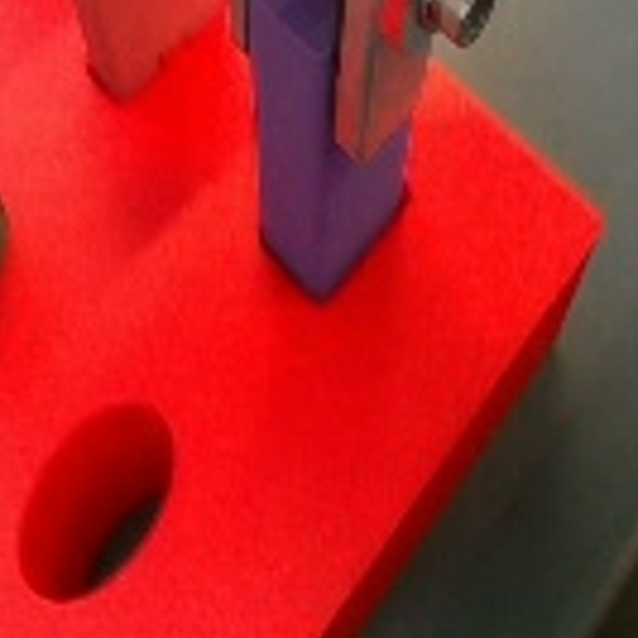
**Question:** Which one is deeper in the image, point x=592, y=309 or point x=59, y=117?
**Answer:** Point x=592, y=309, I'd say.

**Question:** distance between point x=146, y=304 and point x=59, y=117, in mm? Roughly is fine.
**Answer:** About 53 mm.

**Question:** Give the depth of point x=453, y=290 relative to the camera. (Unit: mm) Roughly is fine.
**Answer:** Around 180 mm.

**Question:** For this image, determine the depth of point x=146, y=304. (Unit: mm) Roughly is fine.
**Answer:** Looks like 179 mm.

**Question:** Now find how far point x=453, y=290 is from point x=592, y=309. (Unit: mm) Roughly is fine.
**Answer:** Just about 73 mm.

